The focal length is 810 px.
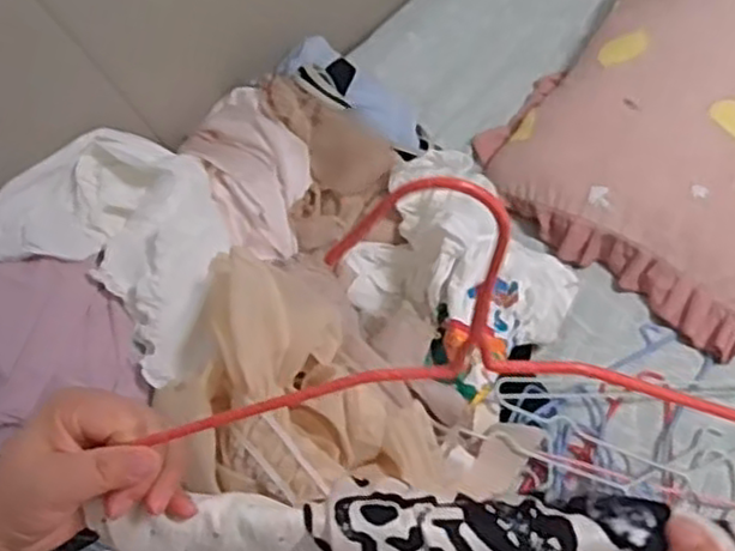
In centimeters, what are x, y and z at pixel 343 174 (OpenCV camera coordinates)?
(-3.4, -12.9, 102.8)

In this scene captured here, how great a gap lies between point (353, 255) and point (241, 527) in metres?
0.59

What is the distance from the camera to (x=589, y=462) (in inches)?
38.34

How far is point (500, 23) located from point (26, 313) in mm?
903

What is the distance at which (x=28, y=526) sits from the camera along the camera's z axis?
1.303 ft

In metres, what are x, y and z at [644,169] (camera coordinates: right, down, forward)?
(0.351, -0.138, 1.097)

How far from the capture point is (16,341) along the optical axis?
0.81 meters

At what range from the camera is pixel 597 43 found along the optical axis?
122.8 centimetres

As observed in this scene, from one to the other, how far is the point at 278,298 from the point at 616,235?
52.0 centimetres

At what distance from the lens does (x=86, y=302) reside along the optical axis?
2.766ft

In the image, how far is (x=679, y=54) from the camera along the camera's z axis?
3.791 feet

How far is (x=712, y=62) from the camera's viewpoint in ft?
3.79

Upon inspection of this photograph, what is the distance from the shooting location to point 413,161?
40.01 inches

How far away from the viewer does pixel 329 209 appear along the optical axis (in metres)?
1.01

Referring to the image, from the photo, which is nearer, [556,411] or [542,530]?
[542,530]

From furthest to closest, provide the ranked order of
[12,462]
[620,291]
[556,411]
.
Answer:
[620,291], [556,411], [12,462]

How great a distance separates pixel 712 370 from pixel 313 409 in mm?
549

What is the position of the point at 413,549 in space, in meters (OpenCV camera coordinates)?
(0.021, 0.137, 0.414)

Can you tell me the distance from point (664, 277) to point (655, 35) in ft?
1.17

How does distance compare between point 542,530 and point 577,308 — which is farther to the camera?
point 577,308

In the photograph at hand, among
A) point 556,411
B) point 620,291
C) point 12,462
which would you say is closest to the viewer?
point 12,462

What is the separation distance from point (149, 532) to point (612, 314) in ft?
2.58
